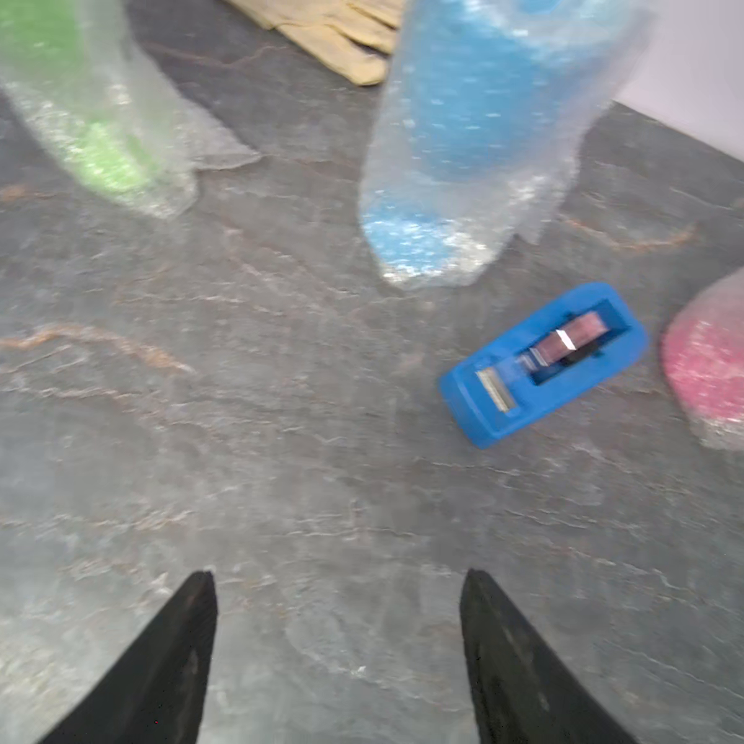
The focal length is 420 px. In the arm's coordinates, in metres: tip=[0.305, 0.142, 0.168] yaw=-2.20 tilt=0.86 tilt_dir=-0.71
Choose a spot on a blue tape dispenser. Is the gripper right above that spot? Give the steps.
Blue tape dispenser: at (581, 339)
Spot straight below the gripper: (312, 569)
Gap right in the image ≈ 0.149 m
Gap up in the image ≈ 0.115 m
Image right, in the arm's axes = (cos(yaw), sin(yaw)) = (cos(-2.20), sin(-2.20)) = (-0.589, -0.808)
Image up, in the arm's axes = (-sin(yaw), cos(yaw)) = (0.808, -0.589)
Move = gap right × image right + gap up × image up = 0.149 × (-0.589, -0.808) + 0.115 × (0.808, -0.589) = (0.005, -0.188) m
Goal = tip + move = (0.305, 0.142) + (0.005, -0.188) = (0.310, -0.046) m
Distance to move = √(0.005² + (-0.188)²) = 0.188 m
Lined up (within 0.02 m)? 0.188 ≥ 0.02, so no
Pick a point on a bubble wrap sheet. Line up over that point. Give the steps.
Bubble wrap sheet: at (102, 110)
Spot straight below the gripper: (312, 569)
Gap right in the image ≈ -0.133 m
Gap up in the image ≈ 0.230 m
Image right, in the arm's axes = (cos(yaw), sin(yaw)) = (cos(-2.20), sin(-2.20)) = (-0.589, -0.808)
Image up, in the arm's axes = (-sin(yaw), cos(yaw)) = (0.808, -0.589)
Move = gap right × image right + gap up × image up = -0.133 × (-0.589, -0.808) + 0.230 × (0.808, -0.589) = (0.264, -0.028) m
Goal = tip + move = (0.305, 0.142) + (0.264, -0.028) = (0.569, 0.114) m
Distance to move = √(0.264² + (-0.028)²) = 0.265 m
Lined up already (within 0.02 m)? 0.265 ≥ 0.02, so no
